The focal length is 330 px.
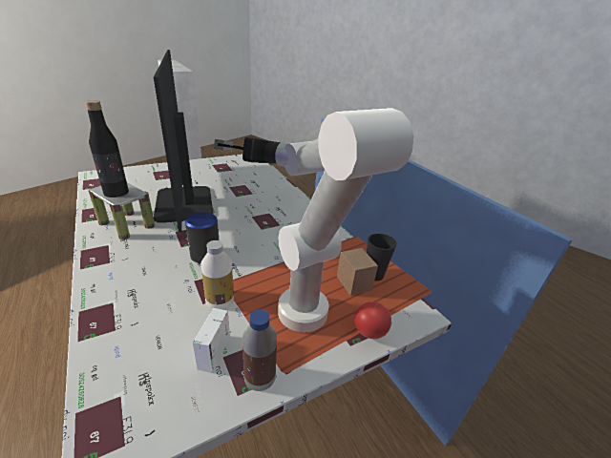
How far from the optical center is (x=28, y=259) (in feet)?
6.75

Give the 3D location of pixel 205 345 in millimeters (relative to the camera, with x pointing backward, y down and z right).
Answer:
(-530, 189, -161)

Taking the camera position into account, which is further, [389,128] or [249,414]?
[249,414]

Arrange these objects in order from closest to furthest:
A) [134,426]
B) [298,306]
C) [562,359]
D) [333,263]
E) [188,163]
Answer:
[134,426]
[298,306]
[333,263]
[188,163]
[562,359]

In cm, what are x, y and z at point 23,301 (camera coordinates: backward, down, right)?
(-177.0, 38.9, -152.1)

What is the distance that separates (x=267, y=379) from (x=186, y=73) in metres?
1.57

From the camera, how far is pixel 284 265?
0.83 m

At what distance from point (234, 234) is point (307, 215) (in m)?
0.47

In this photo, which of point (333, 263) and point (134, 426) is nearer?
point (134, 426)

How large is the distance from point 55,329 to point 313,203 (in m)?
1.77

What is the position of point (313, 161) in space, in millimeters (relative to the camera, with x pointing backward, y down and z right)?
(-597, -122, 15)

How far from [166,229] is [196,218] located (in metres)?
0.20

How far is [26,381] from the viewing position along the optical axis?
140.1cm

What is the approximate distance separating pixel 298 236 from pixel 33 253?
2.33 meters

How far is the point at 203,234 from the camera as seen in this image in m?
0.76

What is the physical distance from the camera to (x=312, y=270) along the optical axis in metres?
0.60

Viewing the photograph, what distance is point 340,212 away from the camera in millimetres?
475

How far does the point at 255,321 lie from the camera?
19.00 inches

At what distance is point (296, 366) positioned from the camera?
58.8 centimetres

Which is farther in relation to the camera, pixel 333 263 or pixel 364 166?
pixel 333 263

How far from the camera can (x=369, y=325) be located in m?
0.62

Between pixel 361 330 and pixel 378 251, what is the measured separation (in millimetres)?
194

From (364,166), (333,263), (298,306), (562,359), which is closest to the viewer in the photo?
(364,166)
